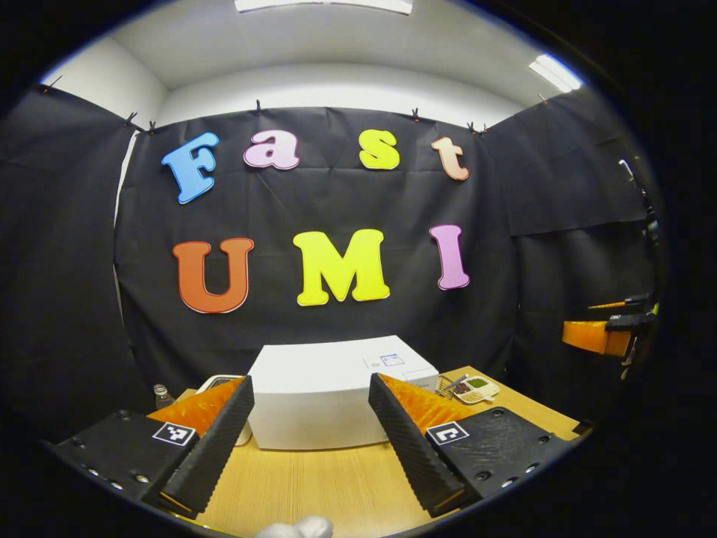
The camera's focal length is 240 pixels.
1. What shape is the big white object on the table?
A rectangular box
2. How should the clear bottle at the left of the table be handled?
Grip it gently and keep it upright
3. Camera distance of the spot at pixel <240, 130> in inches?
I'd estimate 29.5 inches.
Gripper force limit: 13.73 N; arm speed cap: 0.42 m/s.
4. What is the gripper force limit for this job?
13.73 N
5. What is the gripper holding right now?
The gripper isn't holding anything; its jaws are open.
